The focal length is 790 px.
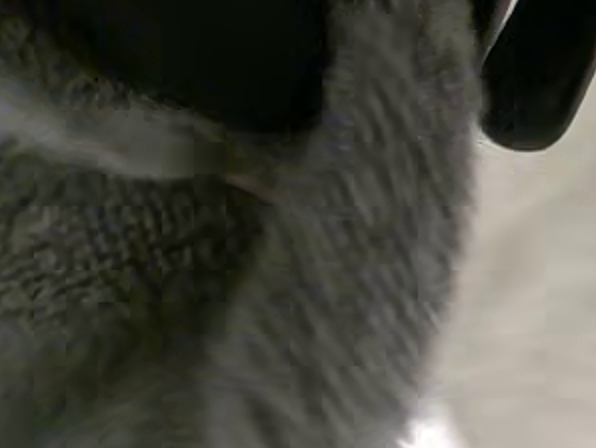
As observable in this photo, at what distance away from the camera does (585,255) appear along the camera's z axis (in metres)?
0.539

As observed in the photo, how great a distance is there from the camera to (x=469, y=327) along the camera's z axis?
57.7cm

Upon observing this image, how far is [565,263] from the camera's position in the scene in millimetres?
547

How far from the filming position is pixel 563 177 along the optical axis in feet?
1.833

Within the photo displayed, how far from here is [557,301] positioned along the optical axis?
0.544 meters

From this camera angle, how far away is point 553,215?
21.97 inches

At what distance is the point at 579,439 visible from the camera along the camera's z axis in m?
0.517

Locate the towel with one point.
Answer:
(21, 357)
